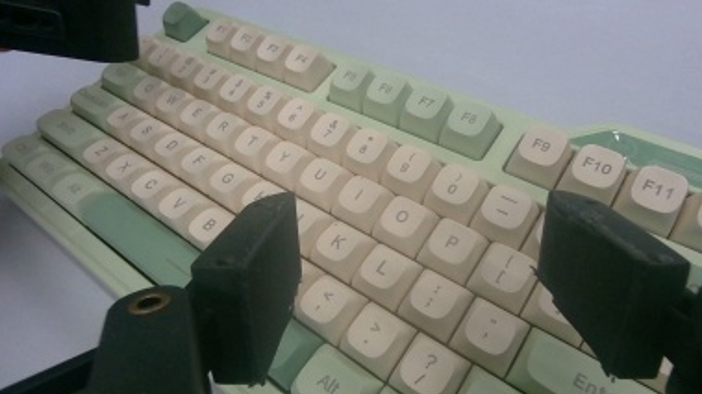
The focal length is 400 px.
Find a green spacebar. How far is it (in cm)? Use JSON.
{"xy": [139, 237], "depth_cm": 15.2}
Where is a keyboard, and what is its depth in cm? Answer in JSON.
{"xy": [434, 354], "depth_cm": 11.4}
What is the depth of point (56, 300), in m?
0.175
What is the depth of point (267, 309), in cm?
7.6
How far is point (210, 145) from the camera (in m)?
0.177
